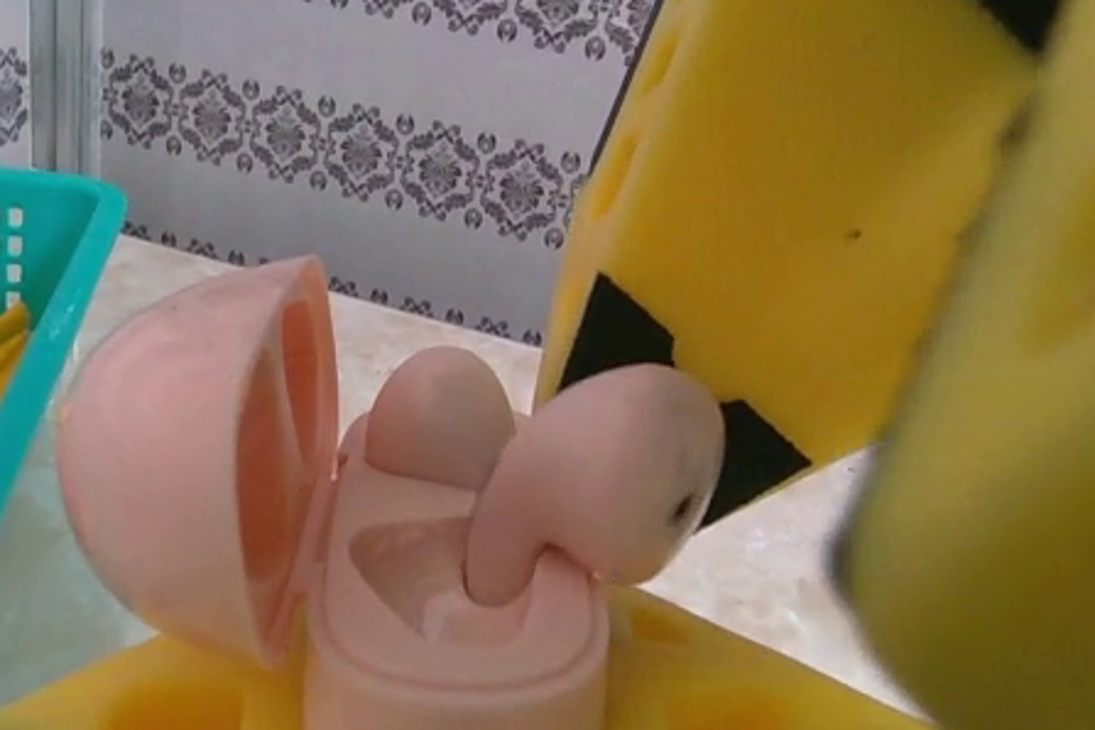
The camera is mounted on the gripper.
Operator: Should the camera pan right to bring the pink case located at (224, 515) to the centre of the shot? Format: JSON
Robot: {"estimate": "no"}
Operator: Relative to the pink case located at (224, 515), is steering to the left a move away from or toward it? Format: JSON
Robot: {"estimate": "toward"}
